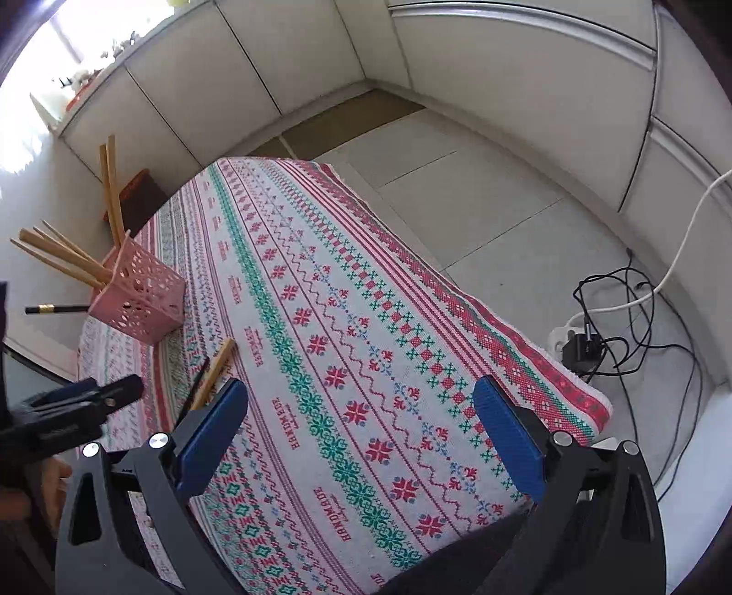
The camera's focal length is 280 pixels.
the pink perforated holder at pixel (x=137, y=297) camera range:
21 centimetres.
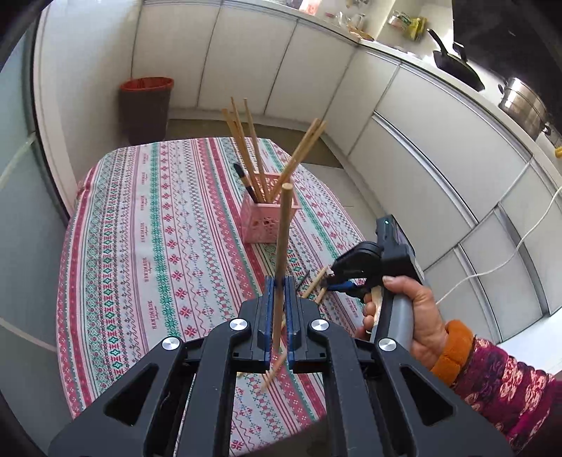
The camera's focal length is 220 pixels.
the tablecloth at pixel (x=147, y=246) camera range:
30 centimetres.
